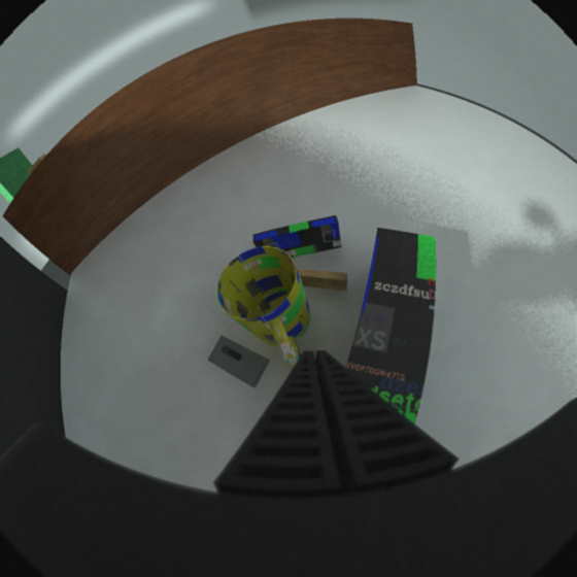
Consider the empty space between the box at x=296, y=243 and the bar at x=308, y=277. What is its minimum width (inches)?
1.2 inches

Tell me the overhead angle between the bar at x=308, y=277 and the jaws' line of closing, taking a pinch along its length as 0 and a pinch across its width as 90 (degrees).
15°

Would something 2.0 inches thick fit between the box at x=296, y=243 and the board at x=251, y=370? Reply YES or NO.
YES

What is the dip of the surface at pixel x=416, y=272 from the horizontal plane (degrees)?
0°

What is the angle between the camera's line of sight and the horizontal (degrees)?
56°

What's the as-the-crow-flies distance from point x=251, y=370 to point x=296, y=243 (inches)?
6.0 inches

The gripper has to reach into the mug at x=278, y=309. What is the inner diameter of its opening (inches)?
2.7 inches

